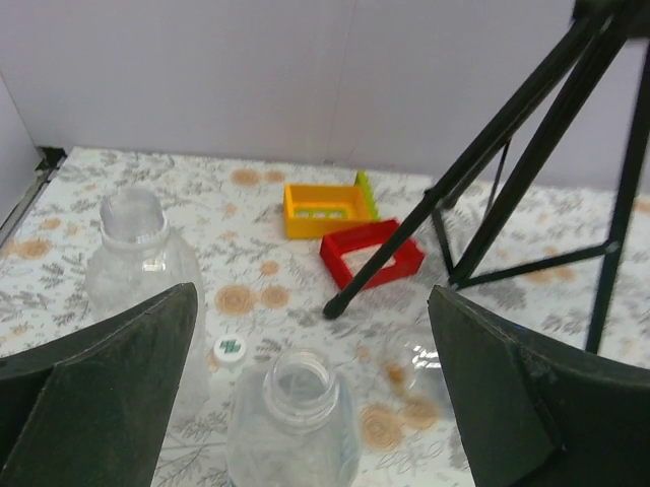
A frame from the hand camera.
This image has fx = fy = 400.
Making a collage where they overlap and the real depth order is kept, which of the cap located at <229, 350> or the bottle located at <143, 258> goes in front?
The bottle
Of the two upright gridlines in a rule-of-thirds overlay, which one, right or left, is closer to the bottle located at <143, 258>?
Left
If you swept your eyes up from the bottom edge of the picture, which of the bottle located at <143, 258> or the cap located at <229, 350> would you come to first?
The cap
